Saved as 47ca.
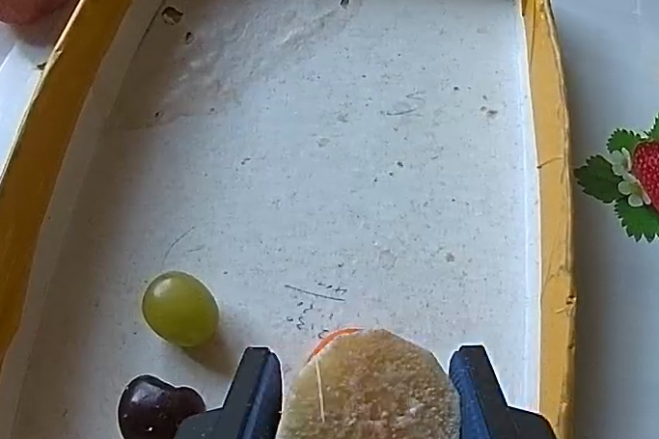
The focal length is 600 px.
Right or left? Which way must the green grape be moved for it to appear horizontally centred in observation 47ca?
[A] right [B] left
A
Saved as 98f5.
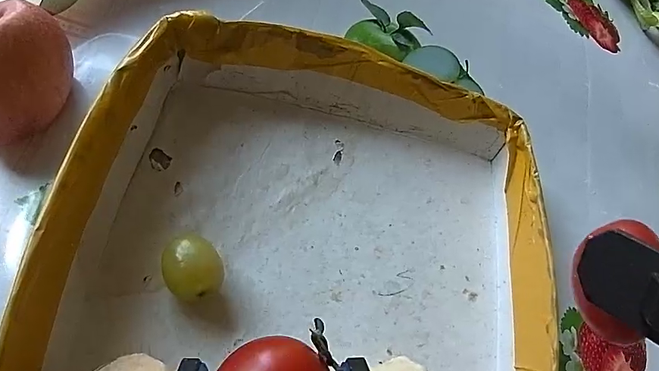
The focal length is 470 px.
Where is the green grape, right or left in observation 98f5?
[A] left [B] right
A
